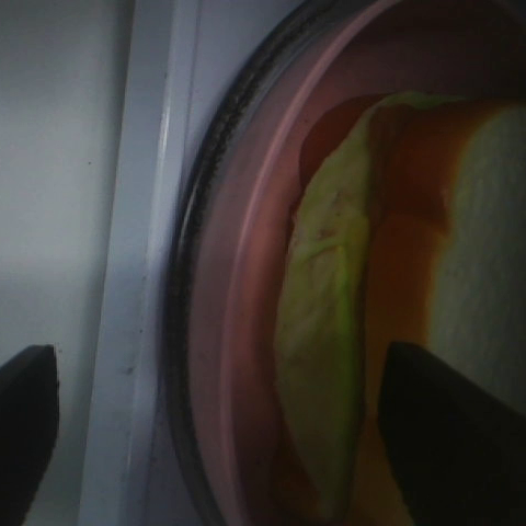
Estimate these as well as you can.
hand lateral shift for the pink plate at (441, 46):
right: 7.9 centimetres
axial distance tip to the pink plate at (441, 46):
10.2 centimetres
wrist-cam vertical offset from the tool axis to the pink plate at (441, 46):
up: 6.7 centimetres
